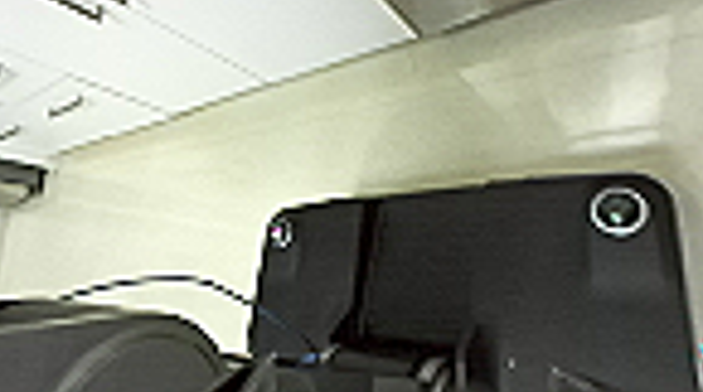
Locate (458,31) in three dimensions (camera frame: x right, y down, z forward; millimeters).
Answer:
(243, -377, 998)

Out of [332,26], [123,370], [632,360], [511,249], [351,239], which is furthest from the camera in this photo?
[332,26]

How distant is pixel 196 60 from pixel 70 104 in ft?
2.209

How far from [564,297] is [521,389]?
0.117 m

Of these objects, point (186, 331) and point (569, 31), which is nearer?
point (186, 331)

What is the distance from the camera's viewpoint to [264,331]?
2.578 ft

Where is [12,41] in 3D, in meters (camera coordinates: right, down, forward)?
(-0.847, -0.389, 1.069)

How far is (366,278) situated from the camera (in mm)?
715

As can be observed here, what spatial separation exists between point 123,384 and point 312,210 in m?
0.568

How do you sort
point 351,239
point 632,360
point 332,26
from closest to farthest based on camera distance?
point 632,360
point 351,239
point 332,26

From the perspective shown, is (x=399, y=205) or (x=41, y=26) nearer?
(x=399, y=205)

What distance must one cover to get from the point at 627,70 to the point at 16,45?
1.391m

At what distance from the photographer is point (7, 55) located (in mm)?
1145

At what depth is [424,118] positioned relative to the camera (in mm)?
1006

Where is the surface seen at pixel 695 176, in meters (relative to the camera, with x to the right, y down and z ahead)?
(0.546, -0.031, 0.705)

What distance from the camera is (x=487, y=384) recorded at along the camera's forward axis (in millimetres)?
525

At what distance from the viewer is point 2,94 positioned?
1423 mm

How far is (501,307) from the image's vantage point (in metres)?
0.542

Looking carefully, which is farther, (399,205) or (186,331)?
(399,205)

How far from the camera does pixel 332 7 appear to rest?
86.6cm

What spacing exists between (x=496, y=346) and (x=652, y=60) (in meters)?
0.596

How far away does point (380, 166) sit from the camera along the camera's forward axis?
41.41 inches

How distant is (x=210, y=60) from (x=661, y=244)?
40.07 inches
